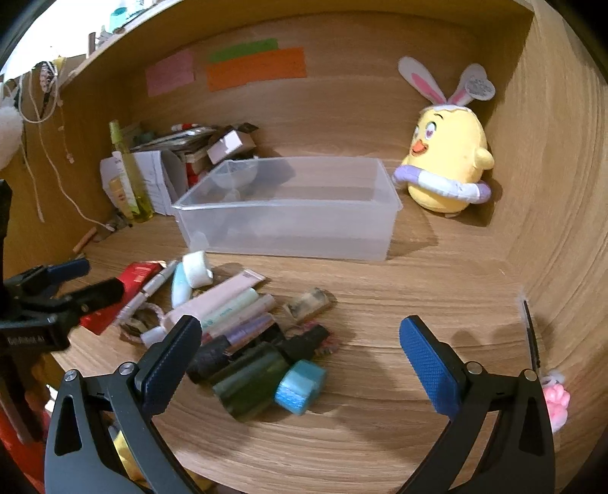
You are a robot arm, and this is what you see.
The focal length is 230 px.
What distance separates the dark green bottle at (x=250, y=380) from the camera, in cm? 13.2 centimetres.
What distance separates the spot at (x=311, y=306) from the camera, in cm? 20.9 centimetres.
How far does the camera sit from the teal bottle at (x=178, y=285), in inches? 9.3 inches.
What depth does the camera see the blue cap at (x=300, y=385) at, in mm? 128 millimetres.
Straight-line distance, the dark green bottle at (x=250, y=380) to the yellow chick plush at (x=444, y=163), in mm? 327 millimetres.
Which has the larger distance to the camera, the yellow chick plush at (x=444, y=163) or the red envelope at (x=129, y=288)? The yellow chick plush.
